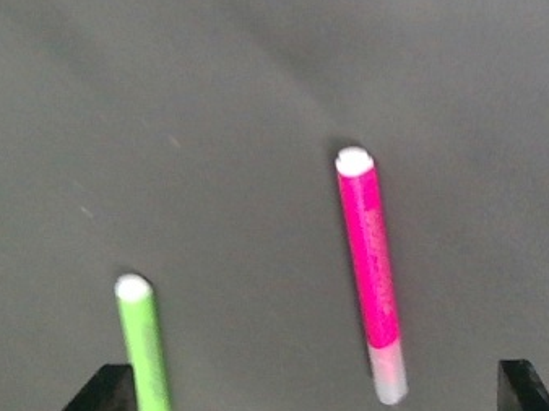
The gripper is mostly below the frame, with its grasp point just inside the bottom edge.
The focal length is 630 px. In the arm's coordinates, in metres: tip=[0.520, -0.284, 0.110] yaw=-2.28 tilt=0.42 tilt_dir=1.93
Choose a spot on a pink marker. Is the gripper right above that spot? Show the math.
Pink marker: at (356, 168)
Going straight down, the gripper lands at: (390, 193)
Offset right in the picture ≈ -0.012 m
Offset up in the picture ≈ 0.016 m
Picture right, in the arm's axes = (cos(yaw), sin(yaw)) = (cos(-2.28), sin(-2.28)) = (-0.651, -0.759)
Picture up, in the arm's axes = (-sin(yaw), cos(yaw)) = (0.759, -0.651)
Move = offset right × picture right + offset up × picture up = -0.012 × (-0.651, -0.759) + 0.016 × (0.759, -0.651) = (0.020, -0.001) m
Goal = tip + move = (0.520, -0.284) + (0.020, -0.001) = (0.540, -0.285) m
Length of the move = √(0.020² + (-0.001)²) = 0.02002 m
Lined up (within 0.02 m)? 0.02002 ≥ 0.02, so no
